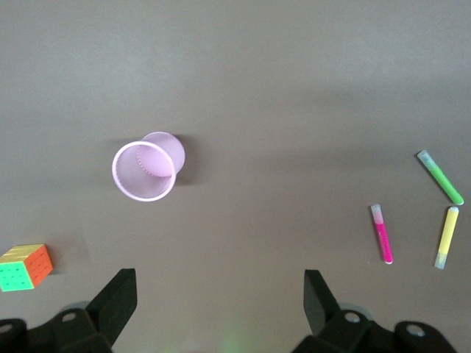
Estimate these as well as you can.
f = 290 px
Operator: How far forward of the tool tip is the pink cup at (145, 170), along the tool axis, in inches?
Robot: 13.3 inches
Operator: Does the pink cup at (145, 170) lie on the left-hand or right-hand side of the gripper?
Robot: left
